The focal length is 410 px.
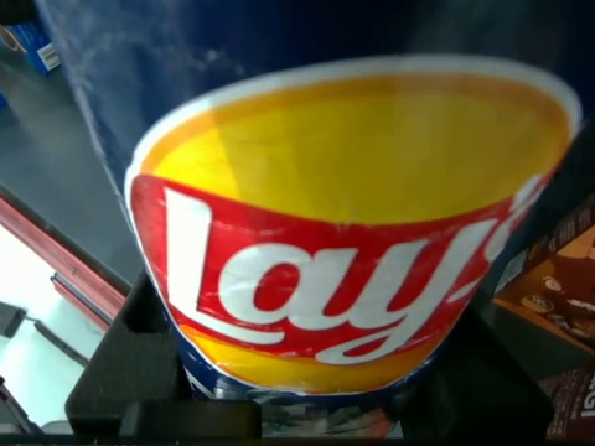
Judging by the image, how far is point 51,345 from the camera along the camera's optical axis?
1.144m

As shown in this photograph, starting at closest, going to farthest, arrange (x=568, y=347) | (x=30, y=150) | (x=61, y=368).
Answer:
(x=568, y=347), (x=30, y=150), (x=61, y=368)

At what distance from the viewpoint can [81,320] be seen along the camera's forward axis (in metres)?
1.165

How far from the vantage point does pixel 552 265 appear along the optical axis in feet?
0.838

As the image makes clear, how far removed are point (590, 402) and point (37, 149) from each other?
48.8 cm

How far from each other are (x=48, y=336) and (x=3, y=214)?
0.938 metres

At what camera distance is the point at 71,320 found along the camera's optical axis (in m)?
1.165

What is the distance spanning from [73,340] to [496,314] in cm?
119.0

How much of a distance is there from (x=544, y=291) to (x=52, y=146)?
468 millimetres

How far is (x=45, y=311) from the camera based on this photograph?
1178 mm

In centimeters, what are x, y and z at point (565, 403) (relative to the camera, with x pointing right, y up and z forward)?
(10.2, -6.9, 16.4)

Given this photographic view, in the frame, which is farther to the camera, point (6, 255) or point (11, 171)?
point (6, 255)

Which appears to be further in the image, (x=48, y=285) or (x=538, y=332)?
(x=48, y=285)

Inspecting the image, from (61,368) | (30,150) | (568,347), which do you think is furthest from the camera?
(61,368)

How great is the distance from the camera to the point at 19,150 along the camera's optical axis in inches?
16.13

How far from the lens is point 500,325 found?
0.312m

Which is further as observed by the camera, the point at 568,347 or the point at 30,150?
the point at 30,150

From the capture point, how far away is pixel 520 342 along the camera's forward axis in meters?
0.305

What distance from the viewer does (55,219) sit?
365 millimetres

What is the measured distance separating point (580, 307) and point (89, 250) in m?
0.370

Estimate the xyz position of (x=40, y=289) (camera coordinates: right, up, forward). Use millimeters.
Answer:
(-820, -212, 1211)

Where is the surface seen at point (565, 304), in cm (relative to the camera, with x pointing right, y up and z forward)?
(16.9, -5.1, 27.2)

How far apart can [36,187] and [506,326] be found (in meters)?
0.437
